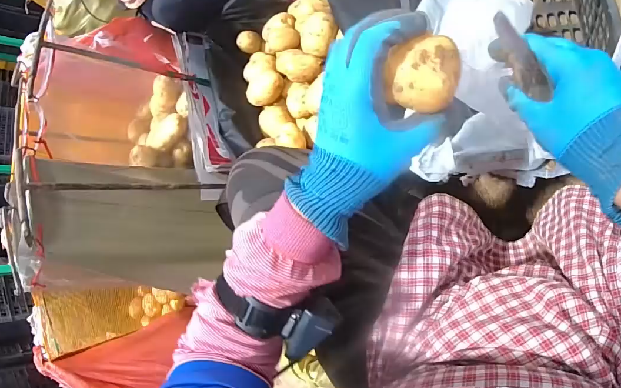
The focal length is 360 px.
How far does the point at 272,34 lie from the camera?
30.45 inches

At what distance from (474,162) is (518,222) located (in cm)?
30.4

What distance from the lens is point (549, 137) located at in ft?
0.663

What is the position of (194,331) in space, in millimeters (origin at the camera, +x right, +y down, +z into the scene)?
(-119, 134, 327)

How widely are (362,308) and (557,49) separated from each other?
0.339m

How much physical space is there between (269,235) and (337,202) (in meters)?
0.066

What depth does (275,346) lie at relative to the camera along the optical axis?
32.8cm

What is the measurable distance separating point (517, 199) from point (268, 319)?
1.886ft

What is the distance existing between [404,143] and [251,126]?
0.559 metres

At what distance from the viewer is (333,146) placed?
0.255m

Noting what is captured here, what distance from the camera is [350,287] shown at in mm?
412

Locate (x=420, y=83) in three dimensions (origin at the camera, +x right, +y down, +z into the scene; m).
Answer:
(0.076, -0.078, 0.238)

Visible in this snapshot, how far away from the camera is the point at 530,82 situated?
20.7 centimetres

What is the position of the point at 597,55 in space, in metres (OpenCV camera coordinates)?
(0.187, -0.092, 0.171)

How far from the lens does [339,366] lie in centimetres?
42.0

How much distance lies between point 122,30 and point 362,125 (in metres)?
0.925

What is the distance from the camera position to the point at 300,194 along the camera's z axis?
276 millimetres

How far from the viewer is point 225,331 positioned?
0.305 metres
